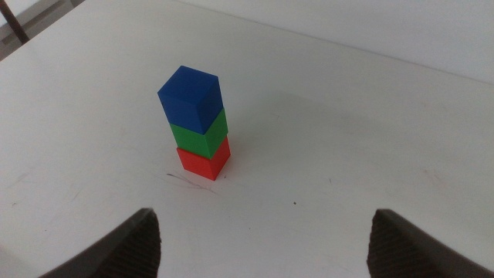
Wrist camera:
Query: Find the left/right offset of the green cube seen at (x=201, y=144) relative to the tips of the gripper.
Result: left: 6.2 centimeters
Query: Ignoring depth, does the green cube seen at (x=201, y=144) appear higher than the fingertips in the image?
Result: yes
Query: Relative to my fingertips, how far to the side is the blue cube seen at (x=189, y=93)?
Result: left: 6.8 centimeters
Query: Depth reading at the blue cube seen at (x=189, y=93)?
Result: ~36.7 centimeters
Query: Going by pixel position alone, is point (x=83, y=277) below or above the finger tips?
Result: below
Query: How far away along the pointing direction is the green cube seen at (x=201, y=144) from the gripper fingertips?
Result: ~29.0 centimeters
